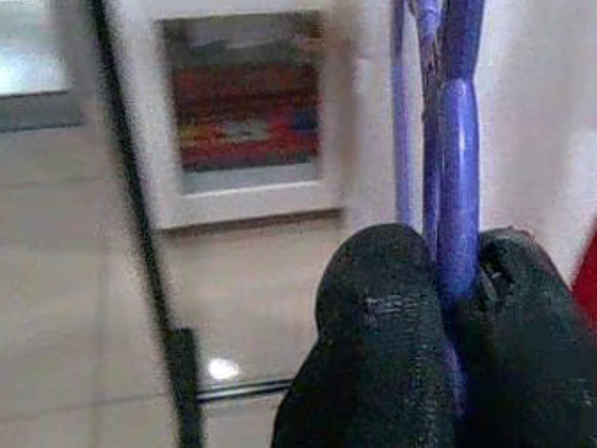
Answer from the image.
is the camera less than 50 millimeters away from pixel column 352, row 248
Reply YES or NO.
NO
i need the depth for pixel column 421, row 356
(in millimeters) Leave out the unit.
66
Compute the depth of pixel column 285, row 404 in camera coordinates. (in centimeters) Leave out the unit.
7
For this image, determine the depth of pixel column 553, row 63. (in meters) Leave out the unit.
0.59
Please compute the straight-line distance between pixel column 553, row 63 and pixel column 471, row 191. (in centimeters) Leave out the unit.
56
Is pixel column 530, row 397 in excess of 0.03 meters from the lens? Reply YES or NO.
YES
